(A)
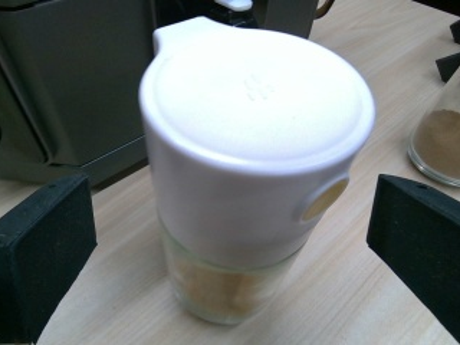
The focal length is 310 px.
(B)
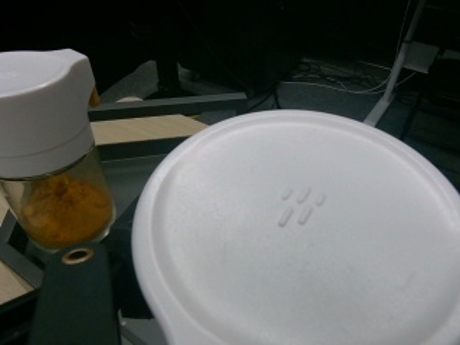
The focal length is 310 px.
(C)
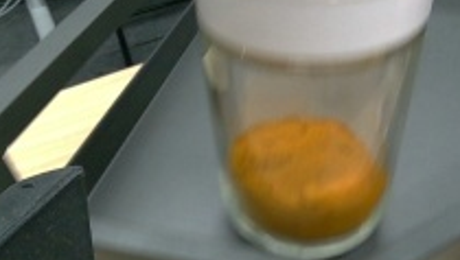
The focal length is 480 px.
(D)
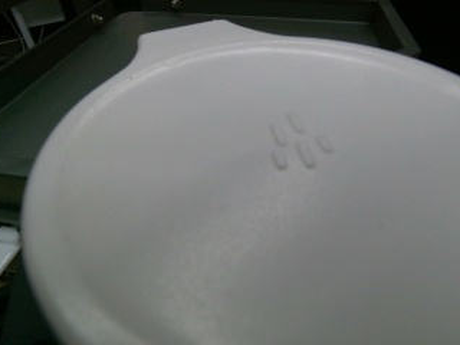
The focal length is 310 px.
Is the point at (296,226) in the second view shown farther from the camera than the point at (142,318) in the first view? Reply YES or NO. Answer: NO
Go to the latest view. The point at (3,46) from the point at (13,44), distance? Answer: 2.9 in
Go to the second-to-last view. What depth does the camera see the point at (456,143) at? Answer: 8.0 in
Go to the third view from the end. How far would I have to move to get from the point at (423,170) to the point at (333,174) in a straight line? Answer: 0.9 in
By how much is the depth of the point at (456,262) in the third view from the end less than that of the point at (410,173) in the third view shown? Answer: 5.3 in
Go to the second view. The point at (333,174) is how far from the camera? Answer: 3.1 in
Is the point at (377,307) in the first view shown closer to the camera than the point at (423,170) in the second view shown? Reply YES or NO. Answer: NO
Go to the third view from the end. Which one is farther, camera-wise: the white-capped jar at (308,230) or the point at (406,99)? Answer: the point at (406,99)
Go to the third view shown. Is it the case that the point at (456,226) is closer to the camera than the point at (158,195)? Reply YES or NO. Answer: YES
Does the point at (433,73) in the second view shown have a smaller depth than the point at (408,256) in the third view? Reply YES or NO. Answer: NO
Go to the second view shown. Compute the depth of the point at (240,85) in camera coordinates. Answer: 83.4 in
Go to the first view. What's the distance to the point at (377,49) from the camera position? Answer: 17.3 in
